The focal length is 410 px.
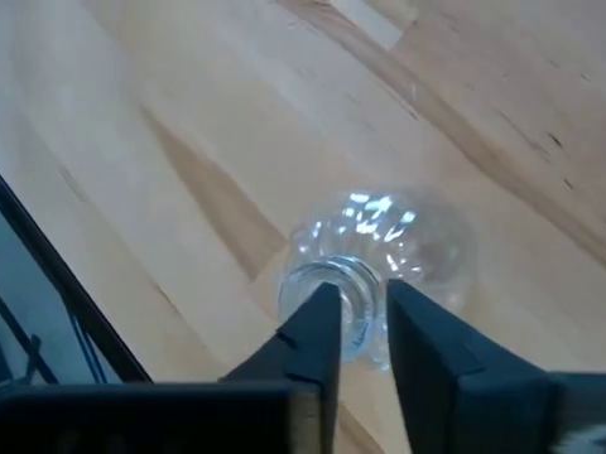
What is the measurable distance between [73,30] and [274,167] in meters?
0.163

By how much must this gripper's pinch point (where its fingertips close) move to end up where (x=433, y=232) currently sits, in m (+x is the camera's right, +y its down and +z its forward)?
(0.038, -0.016, 0.060)

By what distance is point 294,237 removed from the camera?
0.659ft

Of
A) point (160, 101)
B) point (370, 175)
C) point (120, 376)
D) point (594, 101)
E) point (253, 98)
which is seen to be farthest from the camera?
point (120, 376)

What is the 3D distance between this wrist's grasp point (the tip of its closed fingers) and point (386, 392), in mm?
102

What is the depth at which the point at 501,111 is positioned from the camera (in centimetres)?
15.3

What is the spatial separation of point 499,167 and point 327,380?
0.419 ft

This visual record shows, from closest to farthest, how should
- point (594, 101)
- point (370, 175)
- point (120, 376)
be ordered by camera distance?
point (594, 101), point (370, 175), point (120, 376)

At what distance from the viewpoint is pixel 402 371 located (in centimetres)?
8.7

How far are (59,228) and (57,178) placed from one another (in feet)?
0.110

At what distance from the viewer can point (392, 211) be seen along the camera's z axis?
176mm

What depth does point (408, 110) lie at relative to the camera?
0.170 m

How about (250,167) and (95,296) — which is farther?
(95,296)

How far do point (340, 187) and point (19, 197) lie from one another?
0.243 meters

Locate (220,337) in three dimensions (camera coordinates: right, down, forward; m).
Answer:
(-0.045, 0.061, 0.229)

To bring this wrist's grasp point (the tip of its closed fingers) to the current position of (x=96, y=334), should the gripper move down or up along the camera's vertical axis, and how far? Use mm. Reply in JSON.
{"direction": "down", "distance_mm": 52}

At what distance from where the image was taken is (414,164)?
0.171 meters

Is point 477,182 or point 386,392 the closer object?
point 477,182

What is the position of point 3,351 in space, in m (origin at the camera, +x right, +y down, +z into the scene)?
(-1.232, 0.512, 1.743)

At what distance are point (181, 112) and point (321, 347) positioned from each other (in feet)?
0.619

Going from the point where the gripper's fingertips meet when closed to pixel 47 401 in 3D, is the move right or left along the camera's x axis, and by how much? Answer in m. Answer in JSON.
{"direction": "left", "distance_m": 0.038}

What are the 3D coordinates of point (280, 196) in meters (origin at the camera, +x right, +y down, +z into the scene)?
(-0.010, -0.015, 0.202)

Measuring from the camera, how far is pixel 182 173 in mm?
228

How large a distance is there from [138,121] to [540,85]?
0.671 feet

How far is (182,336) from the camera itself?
24.2 cm

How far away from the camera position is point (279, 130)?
198 millimetres

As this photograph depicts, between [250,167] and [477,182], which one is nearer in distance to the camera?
[477,182]
